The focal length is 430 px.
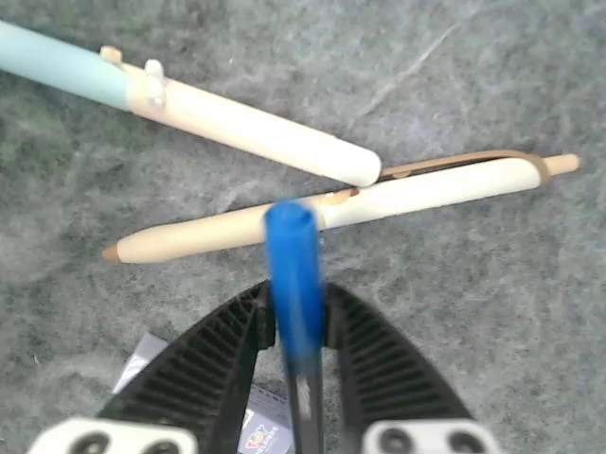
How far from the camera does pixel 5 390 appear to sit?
0.15 metres

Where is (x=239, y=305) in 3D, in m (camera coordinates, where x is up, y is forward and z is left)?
(-0.021, 0.117, 0.020)

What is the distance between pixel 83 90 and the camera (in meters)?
0.12

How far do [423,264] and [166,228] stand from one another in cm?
8.4

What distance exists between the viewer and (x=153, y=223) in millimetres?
136

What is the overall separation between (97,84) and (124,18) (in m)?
0.02

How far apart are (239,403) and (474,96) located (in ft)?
0.36

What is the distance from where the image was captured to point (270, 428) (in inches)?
5.69

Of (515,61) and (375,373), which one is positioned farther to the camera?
(515,61)

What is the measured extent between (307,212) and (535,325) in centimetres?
9.6

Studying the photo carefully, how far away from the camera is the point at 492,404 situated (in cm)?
15.7

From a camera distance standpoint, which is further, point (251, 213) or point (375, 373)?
point (251, 213)

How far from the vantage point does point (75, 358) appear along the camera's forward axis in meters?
0.15

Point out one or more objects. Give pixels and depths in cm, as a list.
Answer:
- blue pen [289,237]: 10.8 cm

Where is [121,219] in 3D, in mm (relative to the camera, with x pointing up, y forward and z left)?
(2, 135, 60)

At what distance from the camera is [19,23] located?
0.392 feet

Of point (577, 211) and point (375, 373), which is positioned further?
point (577, 211)

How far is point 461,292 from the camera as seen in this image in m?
0.14
